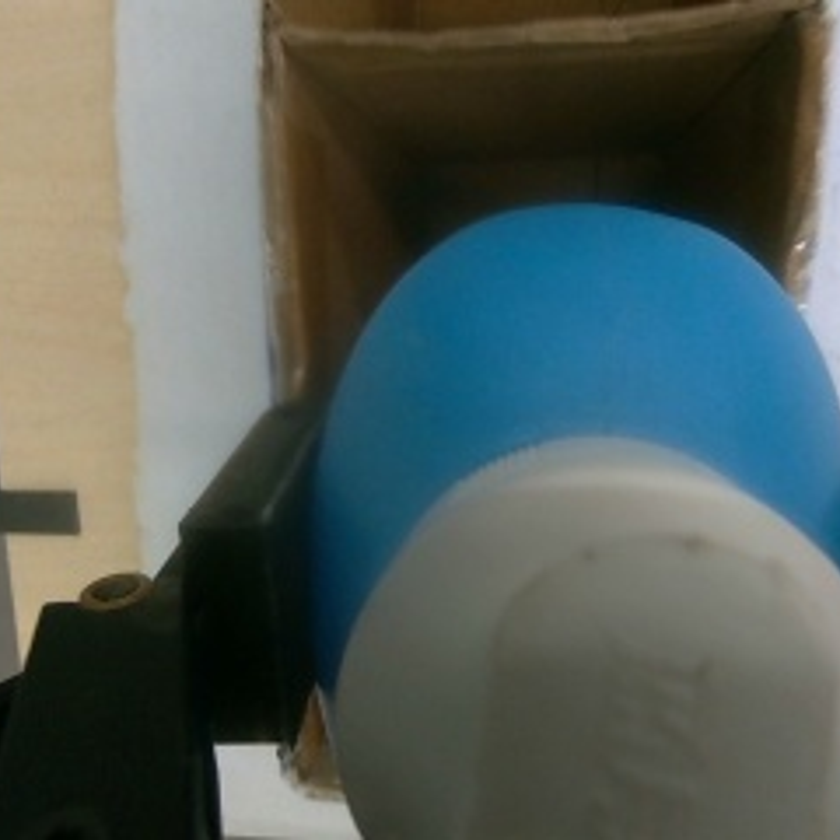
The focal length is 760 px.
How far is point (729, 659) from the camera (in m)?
0.05
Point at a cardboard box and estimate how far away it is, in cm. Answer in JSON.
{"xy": [460, 110], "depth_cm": 19.3}
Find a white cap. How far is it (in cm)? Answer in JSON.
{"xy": [614, 677], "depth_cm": 5.4}
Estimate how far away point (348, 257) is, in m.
0.19
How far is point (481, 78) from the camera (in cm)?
16.0
